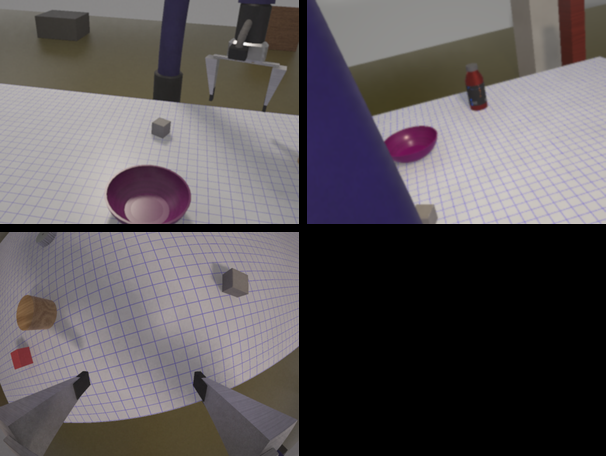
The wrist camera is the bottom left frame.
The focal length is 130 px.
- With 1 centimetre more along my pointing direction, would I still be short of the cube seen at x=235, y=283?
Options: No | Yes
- Yes
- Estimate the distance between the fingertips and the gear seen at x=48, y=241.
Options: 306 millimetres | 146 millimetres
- 306 millimetres
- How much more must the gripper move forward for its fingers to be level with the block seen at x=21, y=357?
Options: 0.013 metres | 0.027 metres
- 0.027 metres
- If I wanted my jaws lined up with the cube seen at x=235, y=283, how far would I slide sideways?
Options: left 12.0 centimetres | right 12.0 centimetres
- right 12.0 centimetres
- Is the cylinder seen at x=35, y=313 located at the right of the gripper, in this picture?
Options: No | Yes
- No
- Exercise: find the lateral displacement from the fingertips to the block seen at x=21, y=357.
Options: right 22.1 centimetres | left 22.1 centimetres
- left 22.1 centimetres
